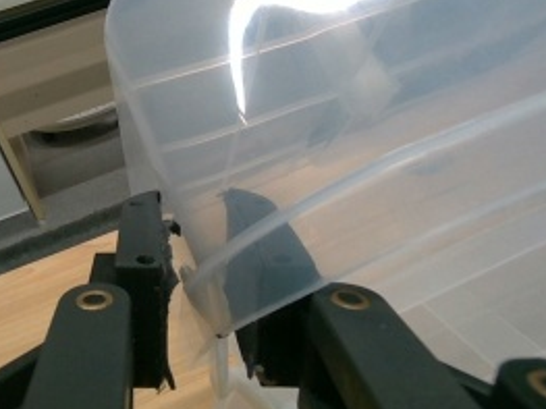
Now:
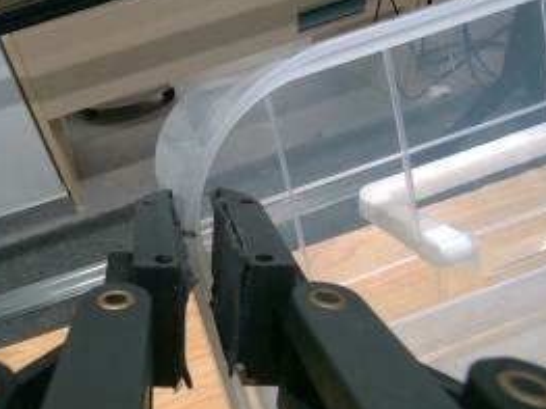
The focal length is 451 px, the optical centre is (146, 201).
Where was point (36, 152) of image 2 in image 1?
out of view
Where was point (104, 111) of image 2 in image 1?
[61, 133]
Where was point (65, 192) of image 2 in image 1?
[27, 206]
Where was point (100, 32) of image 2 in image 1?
[53, 56]
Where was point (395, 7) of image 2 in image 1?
hidden
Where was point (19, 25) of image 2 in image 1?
out of view
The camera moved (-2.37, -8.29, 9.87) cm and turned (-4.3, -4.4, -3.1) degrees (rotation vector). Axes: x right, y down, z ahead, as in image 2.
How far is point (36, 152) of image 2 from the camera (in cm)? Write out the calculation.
Same point in image 1: out of view, so can't triangulate
Depth ~ 129.1 cm
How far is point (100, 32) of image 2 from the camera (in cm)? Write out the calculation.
Same point in image 1: (53, 56)
Lens distortion: small
Without the rotation = (53, 56) rotated by (4.3, 4.4, 3.1) degrees = (96, 16)
Parallax in y = 16 - 32 = -16 px
Pixels from centre = 16 - 201 = -185 px
Depth = (focal length * move down - pixels from centre * move ahead) / parallax = (451 * (-8.29) - (-185) * 9.87) / (-16) = (-3738.79 - (-1825.95)) / (-16) = -1912.84 / (-16) = 119.6 cm
